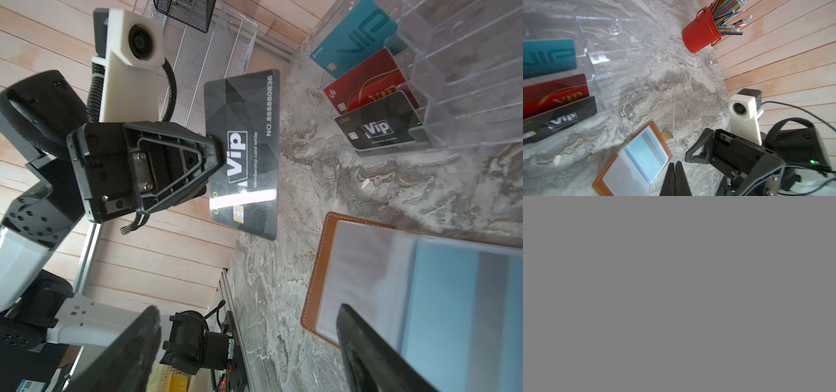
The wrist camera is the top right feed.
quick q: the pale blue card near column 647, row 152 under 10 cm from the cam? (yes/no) No
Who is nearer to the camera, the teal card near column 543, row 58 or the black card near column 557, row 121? The teal card
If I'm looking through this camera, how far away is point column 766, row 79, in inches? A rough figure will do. ~22 in
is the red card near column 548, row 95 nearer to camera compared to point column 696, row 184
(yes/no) Yes
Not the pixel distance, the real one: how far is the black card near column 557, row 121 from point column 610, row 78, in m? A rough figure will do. ~0.11 m
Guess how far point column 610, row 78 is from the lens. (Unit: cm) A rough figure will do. ~23 cm
